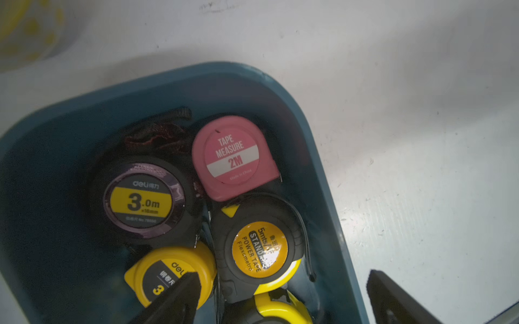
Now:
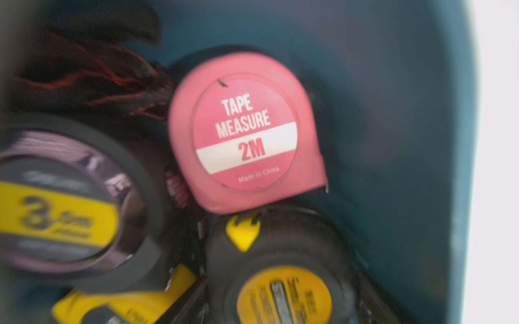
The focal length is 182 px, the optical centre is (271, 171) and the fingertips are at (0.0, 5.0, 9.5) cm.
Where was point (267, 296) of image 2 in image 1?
[248, 242]
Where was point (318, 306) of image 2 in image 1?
[279, 243]
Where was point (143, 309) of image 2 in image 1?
[180, 262]
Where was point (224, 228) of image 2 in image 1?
[221, 209]
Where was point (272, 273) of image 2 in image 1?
[249, 227]
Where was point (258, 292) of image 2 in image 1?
[243, 240]
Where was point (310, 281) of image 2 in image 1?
[271, 228]
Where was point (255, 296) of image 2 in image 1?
[242, 243]
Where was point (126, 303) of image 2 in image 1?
[171, 258]
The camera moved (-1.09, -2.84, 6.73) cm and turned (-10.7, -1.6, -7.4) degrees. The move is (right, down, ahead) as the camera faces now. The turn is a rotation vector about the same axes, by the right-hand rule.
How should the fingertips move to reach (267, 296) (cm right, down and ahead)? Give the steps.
Match in image 1: (248, 242)
Lens distortion: small
With the camera's turn undone = (248, 242) rotated by (10.7, 1.6, 7.4) degrees = (248, 202)
Shift in y = 202 − 296 = -94 px
Pixels from centre = 202 − 171 = 31 px
Depth = (focal length × move down − pixels from centre × move ahead) ÷ shift = (182 × (-2.84) − 31 × 6.73) ÷ (-94) = (-516.88 − 208.63) ÷ (-94) = -725.51 ÷ (-94) = 7.7 cm
Right of the camera ≈ -0.2 cm
Down from the camera ≈ 5.0 cm
From the fingertips = (right, down, depth) − fingertips = (-0.2, 5.0, 7.7) − (0.0, 5.0, 9.5) = (-0.2, 0.0, -1.8) cm
If I closed now, would that point be between the fingertips? yes
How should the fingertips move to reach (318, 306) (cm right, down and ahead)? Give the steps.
Match in image 1: (279, 243)
Lens distortion: small
With the camera's turn undone = (279, 243) rotated by (10.7, 1.6, 7.4) degrees = (277, 207)
Shift in y = 207 − 306 = -99 px
Pixels from centre = 207 − 171 = 36 px
Depth = (focal length × move down − pixels from centre × move ahead) ÷ shift = (182 × (-2.84) − 36 × 6.73) ÷ (-99) = (-516.88 − 242.28) ÷ (-99) = -759.16 ÷ (-99) = 7.7 cm
Right of the camera ≈ 2.0 cm
Down from the camera ≈ 5.3 cm
From the fingertips = (right, down, depth) − fingertips = (2.0, 5.3, 7.7) − (0.0, 5.0, 9.5) = (2.0, 0.3, -1.8) cm
If I closed now, would that point be between the fingertips? yes
